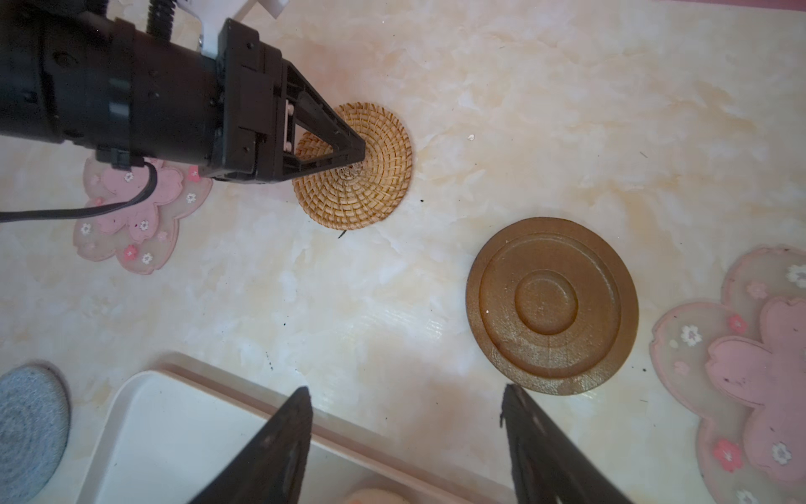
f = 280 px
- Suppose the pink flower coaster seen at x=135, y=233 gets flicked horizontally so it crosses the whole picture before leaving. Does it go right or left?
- Right.
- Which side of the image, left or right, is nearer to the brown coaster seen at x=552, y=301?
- Right.
